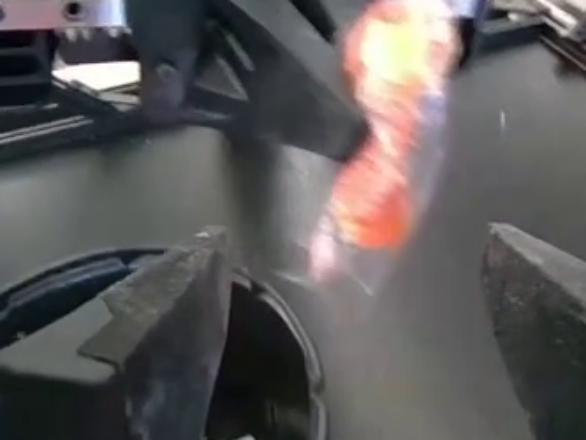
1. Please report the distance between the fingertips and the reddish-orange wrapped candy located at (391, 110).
~29 mm
